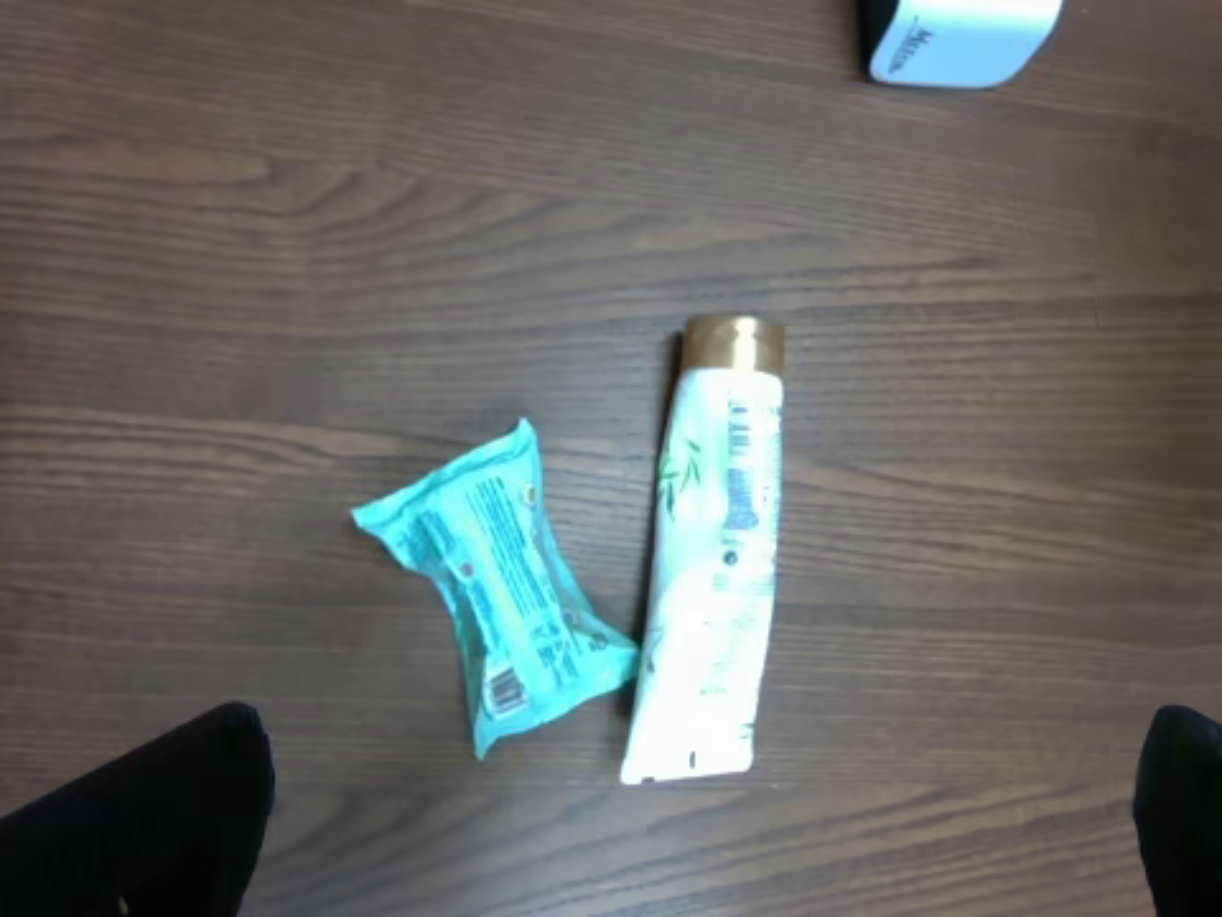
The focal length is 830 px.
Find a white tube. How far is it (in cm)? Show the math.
Position in the image: (724, 441)
Edge pixels: (686, 775), (743, 317)
Apparent size = sqrt((743 - 686)**2 + (775 - 317)**2) = 462 px
Real size ~ 20.8 cm
Distance = focal length * real size / apparent size = 830 * 20.8 / 462 = 37.4 cm
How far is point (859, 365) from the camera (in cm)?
43.3
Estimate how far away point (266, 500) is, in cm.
36.5
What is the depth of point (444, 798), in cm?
37.0
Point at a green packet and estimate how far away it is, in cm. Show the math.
Position in the image: (464, 526)
Edge pixels: (441, 468), (567, 710)
Apparent size = sqrt((567 - 441)**2 + (710 - 468)**2) = 273 px
Real size ~ 11.9 cm
Distance = focal length * real size / apparent size = 830 * 11.9 / 273 = 36.2 cm
